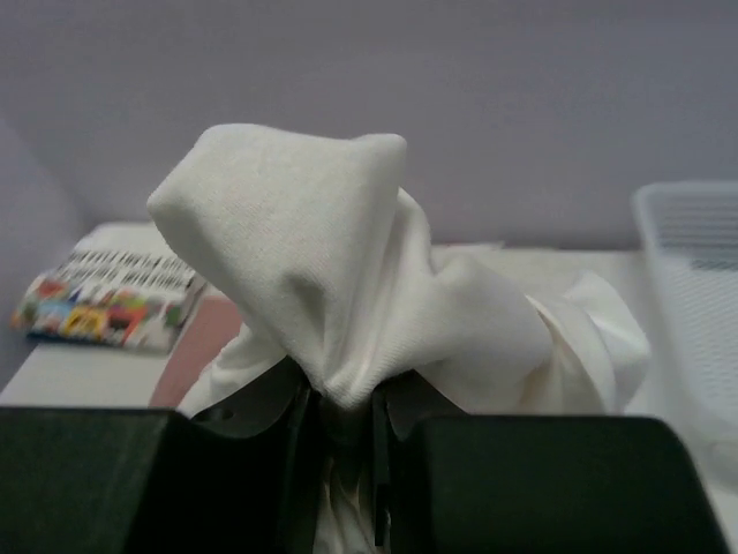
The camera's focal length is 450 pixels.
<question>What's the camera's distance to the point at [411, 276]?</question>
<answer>approx. 10.9 centimetres</answer>
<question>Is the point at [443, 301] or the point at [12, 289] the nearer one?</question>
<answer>the point at [443, 301]</answer>
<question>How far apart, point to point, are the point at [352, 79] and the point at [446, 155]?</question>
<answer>approx. 16.4 centimetres</answer>
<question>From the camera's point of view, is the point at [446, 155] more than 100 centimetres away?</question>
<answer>no</answer>
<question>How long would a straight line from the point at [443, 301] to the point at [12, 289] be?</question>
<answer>approx. 86.5 centimetres</answer>
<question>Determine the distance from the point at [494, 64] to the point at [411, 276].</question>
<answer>approx. 51.0 centimetres</answer>
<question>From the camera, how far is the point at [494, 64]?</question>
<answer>approx. 52.7 centimetres</answer>
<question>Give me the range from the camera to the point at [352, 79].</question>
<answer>approx. 57.0 centimetres</answer>
